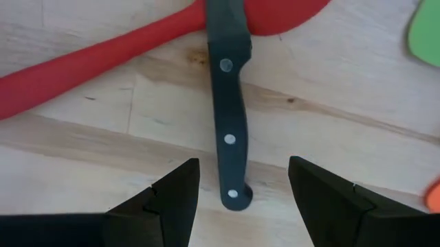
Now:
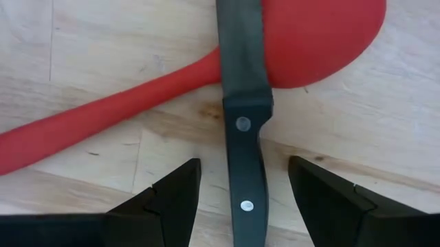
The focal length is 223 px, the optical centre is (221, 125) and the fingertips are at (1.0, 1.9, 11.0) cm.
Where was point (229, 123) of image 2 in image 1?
[213, 65]
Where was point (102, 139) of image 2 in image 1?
[98, 84]
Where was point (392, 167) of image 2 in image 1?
[349, 106]
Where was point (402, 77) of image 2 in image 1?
[361, 27]
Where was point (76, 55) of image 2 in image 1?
[68, 2]
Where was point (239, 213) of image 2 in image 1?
[224, 150]
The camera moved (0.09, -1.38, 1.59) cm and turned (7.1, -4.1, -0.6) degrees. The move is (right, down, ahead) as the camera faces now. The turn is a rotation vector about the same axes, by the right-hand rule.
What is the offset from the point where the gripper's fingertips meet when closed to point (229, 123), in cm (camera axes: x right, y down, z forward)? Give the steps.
In image 1: (213, 65)
Lens distortion: small
Corrected for the turn = (213, 65) rotated by (-7.1, 4.1, 0.6) degrees = (229, 94)
Shift in y = 94 - 123 = -29 px
Pixels from centre = 94 - 125 = -31 px
Depth = (focal length * move down - pixels from centre * move ahead) / shift = (223 * (-1.38) - (-31) * 1.59) / (-29) = (-307.74 - (-49.29)) / (-29) = -258.45 / (-29) = 8.9 cm
Right of the camera = (x - centre x) * depth / focal length = (229 - 221) * 8.9 / 223 = 0.3 cm
Down from the camera = (y - centre y) * depth / focal length = (123 - 125) * 8.9 / 223 = -0.1 cm
Offset = (right, down, depth) - fingertips = (0.3, -0.1, 8.9) - (1.0, 1.9, 11.0) = (-0.7, -2.0, -2.1) cm
Between the fingers? no
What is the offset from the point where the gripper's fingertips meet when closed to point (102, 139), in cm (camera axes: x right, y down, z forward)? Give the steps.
In image 1: (98, 84)
Lens distortion: small
Corrected for the turn = (98, 84) rotated by (-7.1, 4.1, 0.6) degrees = (120, 112)
Shift in y = 112 - 139 = -27 px
Pixels from centre = 112 - 125 = -13 px
Depth = (focal length * move down - pixels from centre * move ahead) / shift = (223 * (-1.38) - (-13) * 1.59) / (-27) = (-307.74 - (-20.67)) / (-27) = -287.07 / (-27) = 10.6 cm
Right of the camera = (x - centre x) * depth / focal length = (102 - 221) * 10.6 / 223 = -5.7 cm
Down from the camera = (y - centre y) * depth / focal length = (139 - 125) * 10.6 / 223 = 0.7 cm
Offset = (right, down, depth) - fingertips = (-5.7, 0.7, 10.6) - (1.0, 1.9, 11.0) = (-6.7, -1.2, -0.4) cm
Between the fingers? no
